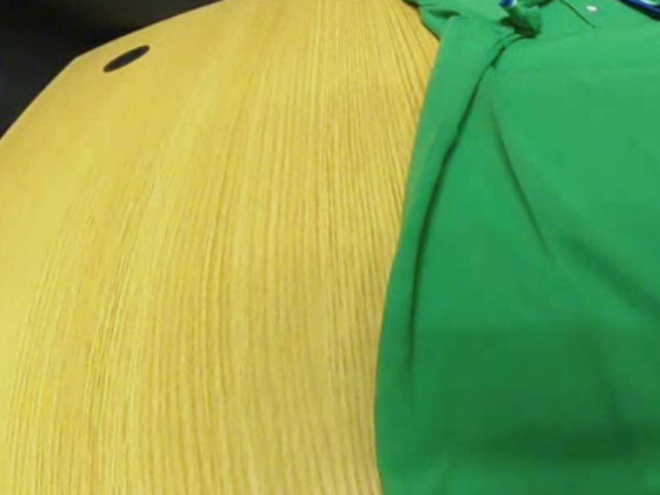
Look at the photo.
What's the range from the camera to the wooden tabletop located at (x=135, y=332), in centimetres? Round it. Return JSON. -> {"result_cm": 21}
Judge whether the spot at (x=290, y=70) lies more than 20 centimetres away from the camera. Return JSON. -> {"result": true}
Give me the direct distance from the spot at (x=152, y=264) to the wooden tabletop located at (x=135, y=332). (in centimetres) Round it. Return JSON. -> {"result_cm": 4}
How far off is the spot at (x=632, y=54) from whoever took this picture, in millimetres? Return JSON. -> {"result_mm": 261}
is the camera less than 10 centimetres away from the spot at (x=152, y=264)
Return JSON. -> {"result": false}
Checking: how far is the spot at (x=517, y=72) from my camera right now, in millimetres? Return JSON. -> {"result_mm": 263}
